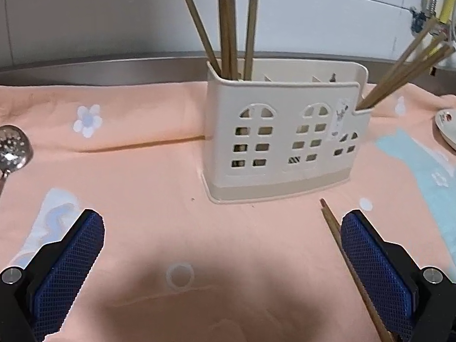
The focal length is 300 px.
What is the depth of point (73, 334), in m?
0.17
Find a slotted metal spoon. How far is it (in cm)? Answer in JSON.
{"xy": [9, 149], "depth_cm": 31.8}
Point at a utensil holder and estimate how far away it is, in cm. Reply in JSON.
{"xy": [286, 132], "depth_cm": 28.4}
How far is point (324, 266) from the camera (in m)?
0.25
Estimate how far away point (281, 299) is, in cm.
21.8
